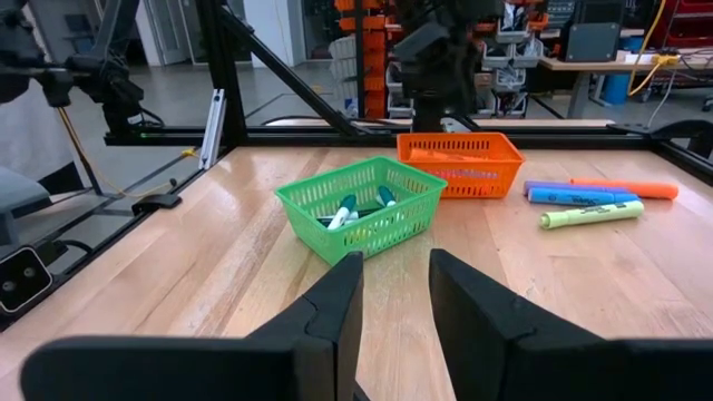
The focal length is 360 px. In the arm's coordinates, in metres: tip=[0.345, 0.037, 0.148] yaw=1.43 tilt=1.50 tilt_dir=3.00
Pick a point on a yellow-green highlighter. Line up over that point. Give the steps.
Yellow-green highlighter: pixel (591, 212)
Spot straight below the gripper: below the picture
Error right in the picture ~ 0.238 m
Error up in the picture ~ 0.260 m
Picture right, in the arm's axes = (cos(yaw), sin(yaw)) = (cos(1.43), sin(1.43)) = (0.140, 0.990)
Picture up, in the arm's axes = (-sin(yaw), cos(yaw)) = (-0.990, 0.140)
Move = error right * picture right + error up * picture up = 0.238 * (0.140, 0.990) + 0.260 * (-0.990, 0.140) = (-0.224, 0.272) m
New position = tip + move = (0.345, 0.037) + (-0.224, 0.272) = (0.121, 0.309) m
Distance to move = sqrt((-0.224)**2 + 0.272**2) = 0.352 m
Lined up already (within 0.02 m)? 0.352 >= 0.02, so no
